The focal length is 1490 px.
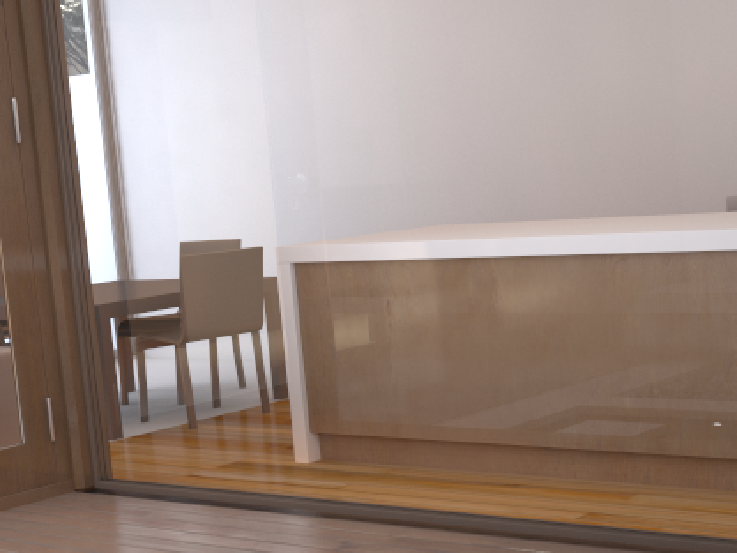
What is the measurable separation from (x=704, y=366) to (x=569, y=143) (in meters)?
0.68

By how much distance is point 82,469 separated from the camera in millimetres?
5361

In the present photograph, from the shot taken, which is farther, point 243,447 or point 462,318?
point 243,447

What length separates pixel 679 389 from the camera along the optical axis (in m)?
3.61

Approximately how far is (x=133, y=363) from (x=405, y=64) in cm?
158

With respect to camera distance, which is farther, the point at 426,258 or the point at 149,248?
the point at 149,248

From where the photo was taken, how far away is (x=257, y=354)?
4.73 m

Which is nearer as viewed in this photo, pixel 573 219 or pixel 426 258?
pixel 573 219

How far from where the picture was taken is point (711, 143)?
11.4 feet

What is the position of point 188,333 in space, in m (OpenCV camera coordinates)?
(-0.54, 0.18, 4.96)

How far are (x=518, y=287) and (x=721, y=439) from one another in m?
0.72

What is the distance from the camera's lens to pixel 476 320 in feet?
13.4

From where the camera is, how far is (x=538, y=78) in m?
3.83

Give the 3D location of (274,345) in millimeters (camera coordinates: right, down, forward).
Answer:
(-261, 211, 4672)

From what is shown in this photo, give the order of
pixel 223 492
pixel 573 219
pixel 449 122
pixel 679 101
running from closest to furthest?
pixel 679 101
pixel 573 219
pixel 449 122
pixel 223 492

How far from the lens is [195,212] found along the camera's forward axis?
191 inches

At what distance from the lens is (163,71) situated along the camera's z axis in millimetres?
4890

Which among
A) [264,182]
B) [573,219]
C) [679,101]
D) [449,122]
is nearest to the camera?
[679,101]

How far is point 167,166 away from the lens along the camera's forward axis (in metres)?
4.93

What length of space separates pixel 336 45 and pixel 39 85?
4.41 ft

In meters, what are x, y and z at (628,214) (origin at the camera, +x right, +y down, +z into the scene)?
(0.64, -0.16, 3.67)

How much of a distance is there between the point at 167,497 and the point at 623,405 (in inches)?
77.8

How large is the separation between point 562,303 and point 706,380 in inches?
18.6
